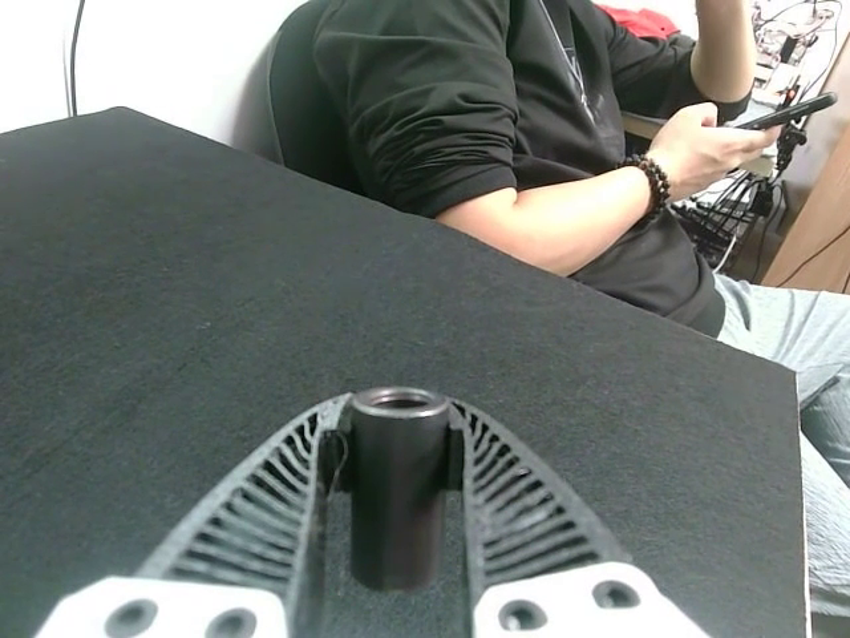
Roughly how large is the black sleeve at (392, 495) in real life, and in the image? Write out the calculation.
True span ≈ 4.2 cm
Edges: (390, 591), (396, 387)
Span in the image = √((396 − 390)² + (591 − 387)²) = 204 px
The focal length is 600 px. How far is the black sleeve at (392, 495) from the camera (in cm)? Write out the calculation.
Depth = focal length × true span ÷ span in the image = 600 × 4.2 ÷ 204 = 12.4 cm
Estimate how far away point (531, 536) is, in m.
0.091
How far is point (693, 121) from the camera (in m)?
0.552
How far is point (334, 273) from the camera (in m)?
0.376
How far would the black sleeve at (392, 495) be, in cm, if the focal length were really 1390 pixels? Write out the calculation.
Depth = focal length × true span ÷ span in the image = 1390 × 4.2 ÷ 204 = 28.6 cm
